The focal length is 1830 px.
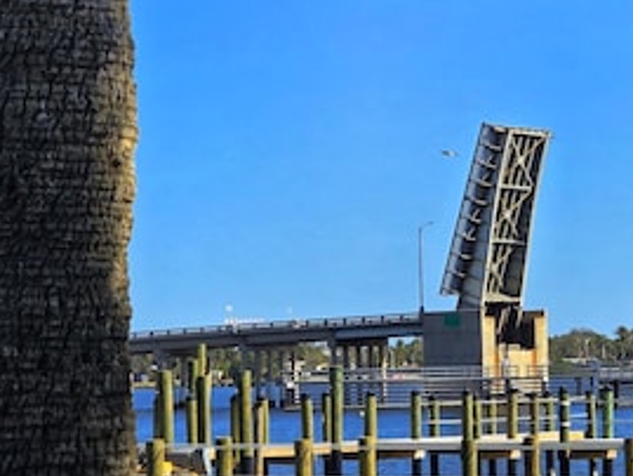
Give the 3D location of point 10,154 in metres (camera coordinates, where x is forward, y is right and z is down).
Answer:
(4.84, -0.79, -0.22)

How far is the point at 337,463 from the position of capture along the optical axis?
121 ft

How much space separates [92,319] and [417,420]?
124ft

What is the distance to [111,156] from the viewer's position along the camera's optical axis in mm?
4978

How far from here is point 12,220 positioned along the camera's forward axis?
4815mm

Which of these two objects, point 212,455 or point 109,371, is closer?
point 109,371

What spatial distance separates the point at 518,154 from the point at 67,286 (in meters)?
73.3

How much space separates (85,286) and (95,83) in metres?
0.55

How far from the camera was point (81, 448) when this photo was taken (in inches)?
188

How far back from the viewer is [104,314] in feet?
16.0

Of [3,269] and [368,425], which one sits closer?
[3,269]

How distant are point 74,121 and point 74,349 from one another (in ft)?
1.98

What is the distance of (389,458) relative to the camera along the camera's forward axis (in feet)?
139

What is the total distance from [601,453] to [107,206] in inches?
1385

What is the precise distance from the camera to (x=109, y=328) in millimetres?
4890

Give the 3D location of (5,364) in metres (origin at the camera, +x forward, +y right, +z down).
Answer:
(4.77, -0.79, 0.32)

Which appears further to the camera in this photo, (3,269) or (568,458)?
(568,458)

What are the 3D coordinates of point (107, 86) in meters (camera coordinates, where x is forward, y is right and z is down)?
(4.99, -0.56, -0.41)

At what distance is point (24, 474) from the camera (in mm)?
4730

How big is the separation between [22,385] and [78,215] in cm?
46

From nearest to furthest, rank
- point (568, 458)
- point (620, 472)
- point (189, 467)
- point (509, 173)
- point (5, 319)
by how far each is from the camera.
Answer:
point (5, 319) < point (189, 467) < point (568, 458) < point (620, 472) < point (509, 173)

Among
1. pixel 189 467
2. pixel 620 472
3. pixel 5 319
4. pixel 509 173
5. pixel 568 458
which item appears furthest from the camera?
pixel 509 173

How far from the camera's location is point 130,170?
16.6ft
